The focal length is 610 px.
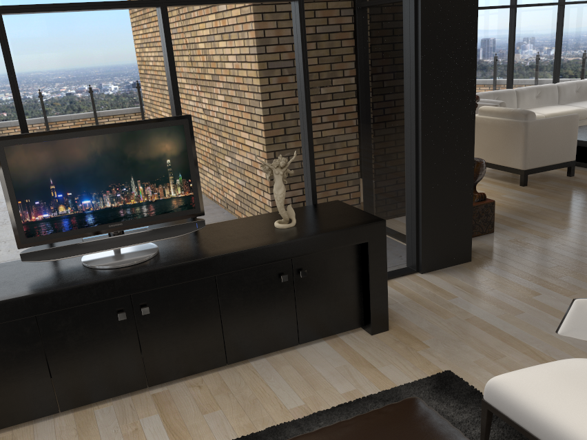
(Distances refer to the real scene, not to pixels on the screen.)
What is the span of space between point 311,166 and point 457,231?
4.55ft

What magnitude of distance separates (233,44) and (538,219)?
11.7 feet

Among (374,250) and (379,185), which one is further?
(379,185)

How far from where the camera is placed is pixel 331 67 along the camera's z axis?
4137 mm

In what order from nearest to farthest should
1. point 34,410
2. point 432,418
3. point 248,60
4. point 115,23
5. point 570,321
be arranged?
1. point 432,418
2. point 570,321
3. point 34,410
4. point 115,23
5. point 248,60

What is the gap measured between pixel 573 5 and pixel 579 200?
16.5ft

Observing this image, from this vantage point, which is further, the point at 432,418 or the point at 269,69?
the point at 269,69

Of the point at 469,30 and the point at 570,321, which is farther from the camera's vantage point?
the point at 469,30

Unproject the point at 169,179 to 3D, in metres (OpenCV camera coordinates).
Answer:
(-0.68, -0.22, 3.37)

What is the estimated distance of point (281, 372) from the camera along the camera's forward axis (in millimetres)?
3446

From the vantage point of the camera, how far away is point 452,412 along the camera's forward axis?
9.52 feet

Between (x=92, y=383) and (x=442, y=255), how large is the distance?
9.17ft

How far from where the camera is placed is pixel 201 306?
11.1 ft

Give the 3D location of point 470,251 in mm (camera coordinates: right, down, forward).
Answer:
(1437, 256, 4876)

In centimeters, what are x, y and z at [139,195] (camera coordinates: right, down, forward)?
(-83, -13, 332)

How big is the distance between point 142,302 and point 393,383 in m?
1.42

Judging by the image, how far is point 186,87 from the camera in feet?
12.4

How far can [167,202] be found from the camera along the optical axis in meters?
3.39

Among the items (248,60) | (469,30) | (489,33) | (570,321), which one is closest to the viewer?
(570,321)

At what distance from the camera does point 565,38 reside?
10019 millimetres

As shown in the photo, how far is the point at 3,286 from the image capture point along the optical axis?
10.0 ft

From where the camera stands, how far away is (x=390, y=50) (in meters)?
4.29

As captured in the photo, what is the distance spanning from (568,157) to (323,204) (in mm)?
4449
